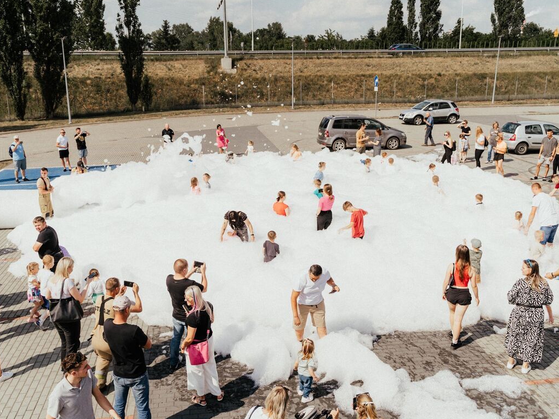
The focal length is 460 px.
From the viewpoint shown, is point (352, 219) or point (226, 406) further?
point (352, 219)

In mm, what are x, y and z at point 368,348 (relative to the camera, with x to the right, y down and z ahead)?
(1403, 2200, 7419)

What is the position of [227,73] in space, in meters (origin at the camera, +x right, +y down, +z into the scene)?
(-6.08, -15.92, 54.07)

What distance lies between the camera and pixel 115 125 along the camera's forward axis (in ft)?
120

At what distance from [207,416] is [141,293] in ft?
10.8

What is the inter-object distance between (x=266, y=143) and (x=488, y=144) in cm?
1140

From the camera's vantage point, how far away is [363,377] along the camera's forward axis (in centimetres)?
660

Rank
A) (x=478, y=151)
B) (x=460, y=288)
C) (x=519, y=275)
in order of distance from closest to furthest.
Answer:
(x=460, y=288), (x=519, y=275), (x=478, y=151)

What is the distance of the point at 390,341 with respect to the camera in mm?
7761

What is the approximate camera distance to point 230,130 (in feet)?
106

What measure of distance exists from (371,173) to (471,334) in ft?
29.8

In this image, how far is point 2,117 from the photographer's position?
144 ft

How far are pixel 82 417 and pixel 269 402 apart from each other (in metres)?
1.89

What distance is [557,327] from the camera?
824 centimetres

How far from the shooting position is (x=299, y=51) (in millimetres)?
58076

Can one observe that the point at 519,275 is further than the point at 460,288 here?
Yes

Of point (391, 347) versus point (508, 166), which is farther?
point (508, 166)

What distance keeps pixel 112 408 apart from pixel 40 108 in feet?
158

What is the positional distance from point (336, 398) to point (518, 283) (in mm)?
3116

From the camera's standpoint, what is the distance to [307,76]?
5466cm

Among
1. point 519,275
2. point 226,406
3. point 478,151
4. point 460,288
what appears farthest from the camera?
point 478,151

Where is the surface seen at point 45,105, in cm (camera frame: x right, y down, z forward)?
(-2213, -986, 4307)

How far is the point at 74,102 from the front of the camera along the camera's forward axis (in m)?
47.4
